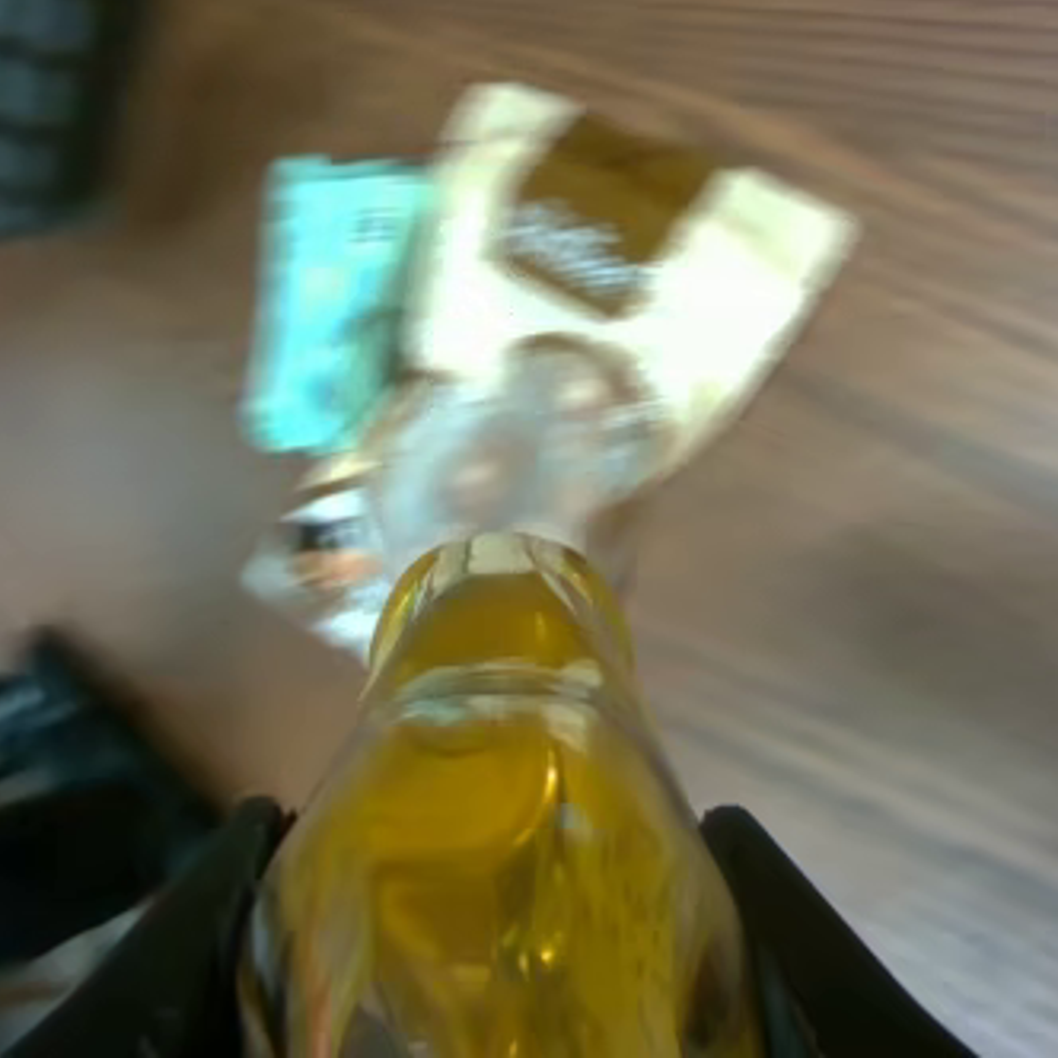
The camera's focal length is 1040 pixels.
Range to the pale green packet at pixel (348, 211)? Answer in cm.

39.9 centimetres

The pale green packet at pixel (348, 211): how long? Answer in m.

0.114 metres

